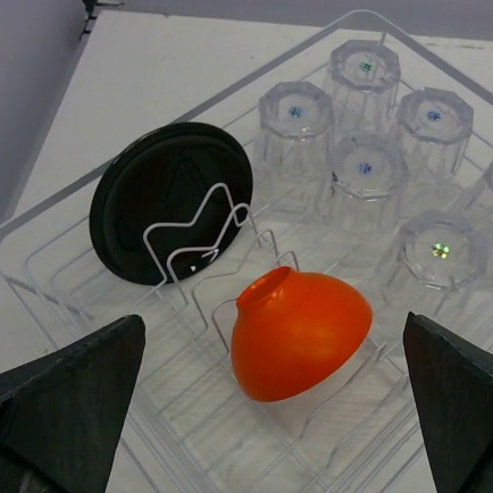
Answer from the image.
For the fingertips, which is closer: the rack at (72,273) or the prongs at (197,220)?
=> Closest is the prongs.
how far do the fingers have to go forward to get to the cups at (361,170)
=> Around 21.3 cm forward.
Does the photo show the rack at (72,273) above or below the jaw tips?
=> In the photo, the rack at (72,273) is above the jaw tips.
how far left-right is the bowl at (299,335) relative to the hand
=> 1.2 cm right to line up with the bowl at (299,335).
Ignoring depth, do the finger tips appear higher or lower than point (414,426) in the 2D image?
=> The finger tips are higher in the 2D image.
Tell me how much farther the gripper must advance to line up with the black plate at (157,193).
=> Close to 19.7 cm.
